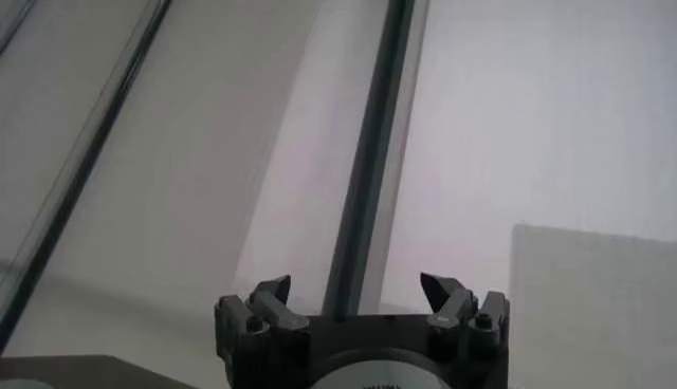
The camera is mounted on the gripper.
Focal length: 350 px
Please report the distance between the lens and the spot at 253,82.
approx. 123.3 cm
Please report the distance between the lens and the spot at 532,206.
approx. 86.8 cm
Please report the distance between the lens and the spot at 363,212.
approx. 100.0 cm
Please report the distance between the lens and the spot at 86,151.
approx. 134.3 cm
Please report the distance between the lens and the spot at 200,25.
approx. 140.3 cm
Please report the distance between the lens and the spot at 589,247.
approx. 80.1 cm
